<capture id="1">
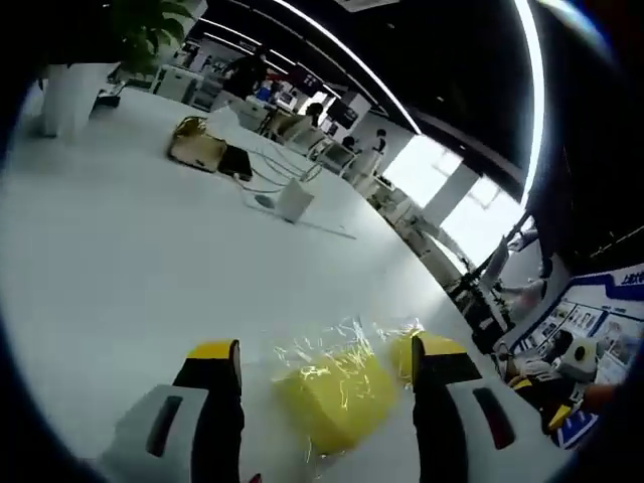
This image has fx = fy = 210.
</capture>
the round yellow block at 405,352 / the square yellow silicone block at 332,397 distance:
16.0 centimetres
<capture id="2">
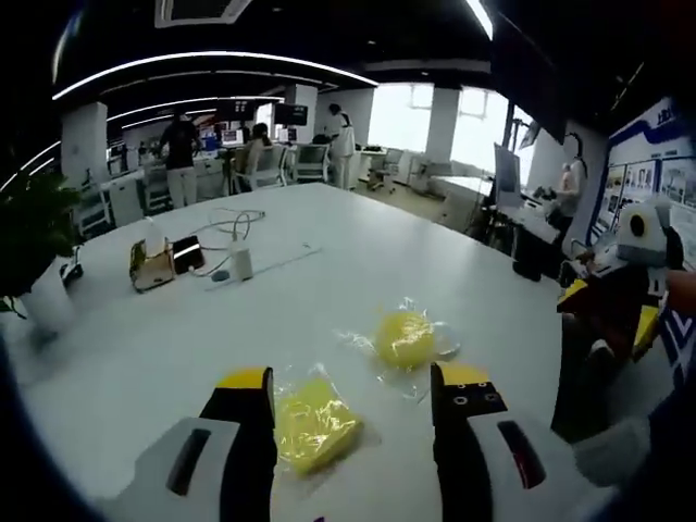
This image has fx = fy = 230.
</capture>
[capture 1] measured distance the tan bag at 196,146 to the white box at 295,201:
20.4 centimetres
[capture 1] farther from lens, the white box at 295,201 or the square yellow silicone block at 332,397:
the white box
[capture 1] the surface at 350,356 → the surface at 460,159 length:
565.8 centimetres
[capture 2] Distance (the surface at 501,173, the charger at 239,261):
89.1 centimetres
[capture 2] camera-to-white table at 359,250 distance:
55.1 centimetres
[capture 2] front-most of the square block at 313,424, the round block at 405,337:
the square block
